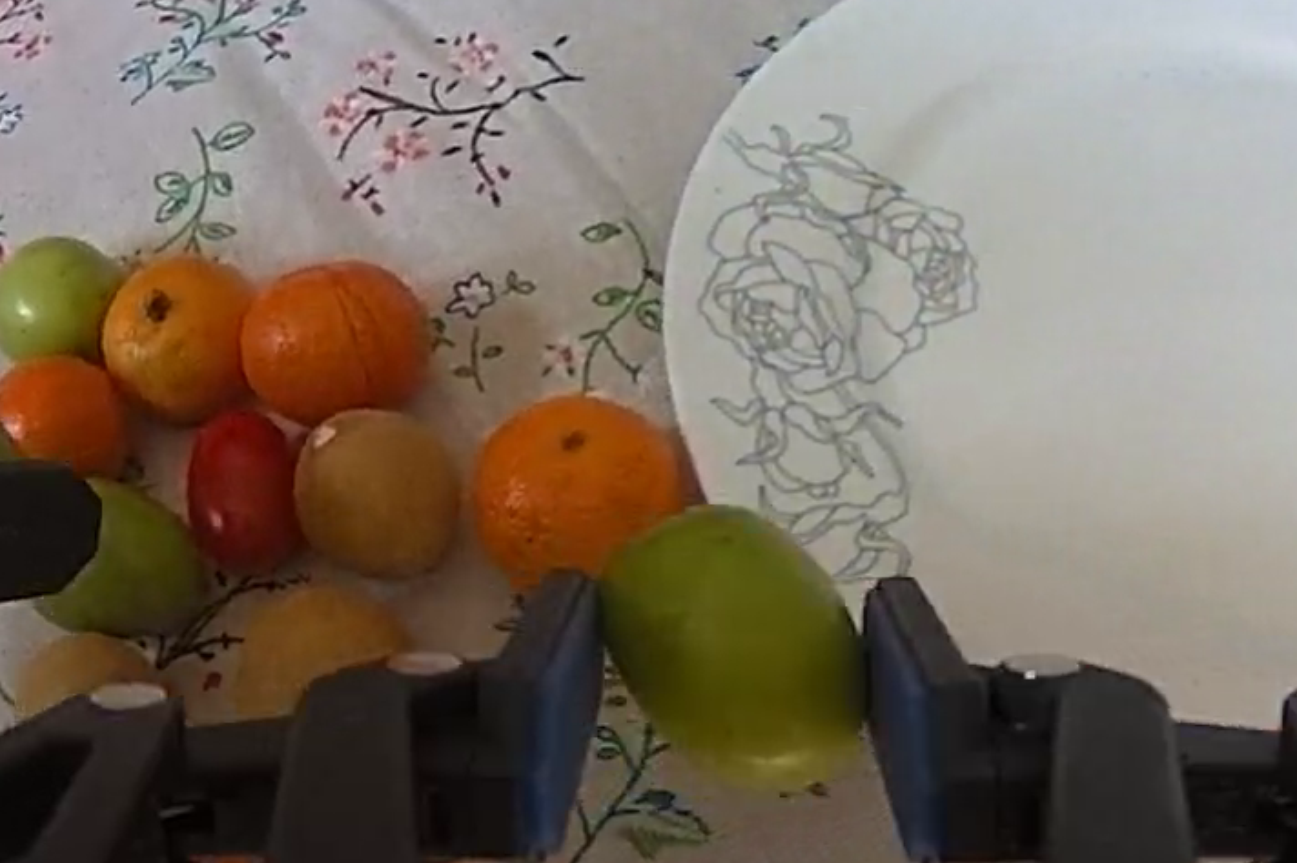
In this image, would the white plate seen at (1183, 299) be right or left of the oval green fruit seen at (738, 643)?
Right
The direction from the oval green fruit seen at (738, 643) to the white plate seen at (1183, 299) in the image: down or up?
Up
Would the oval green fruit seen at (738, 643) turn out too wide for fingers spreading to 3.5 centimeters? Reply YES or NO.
NO
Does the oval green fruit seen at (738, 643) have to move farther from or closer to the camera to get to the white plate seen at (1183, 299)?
Farther
